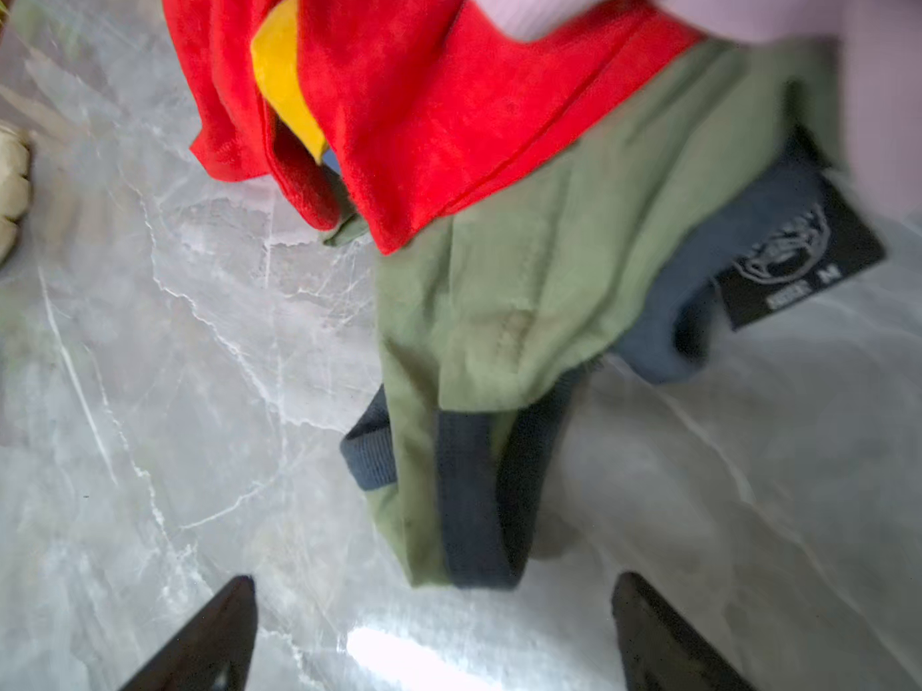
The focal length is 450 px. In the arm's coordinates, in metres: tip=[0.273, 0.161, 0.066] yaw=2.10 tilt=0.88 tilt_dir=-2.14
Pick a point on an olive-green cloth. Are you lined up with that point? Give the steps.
Olive-green cloth: pixel (514, 289)
Where the gripper would land if lowered straight down: (478, 576)
Offset right in the image ≈ 0.018 m
Offset up in the image ≈ 0.070 m
Image right, in the arm's axes = (cos(yaw), sin(yaw)) = (cos(2.10), sin(2.10)) = (-0.505, 0.863)
Image up, in the arm's axes = (-sin(yaw), cos(yaw)) = (-0.863, -0.505)
Move = offset right × image right + offset up × image up = 0.018 × (-0.505, 0.863) + 0.070 × (-0.863, -0.505) = (-0.070, -0.020) m
New position = tip + move = (0.273, 0.161) + (-0.070, -0.020) = (0.203, 0.141) m
Length of the move = √((-0.070)² + (-0.020)²) = 0.073 m
Lined up (within 0.02 m)? 0.073 ≥ 0.02, so no
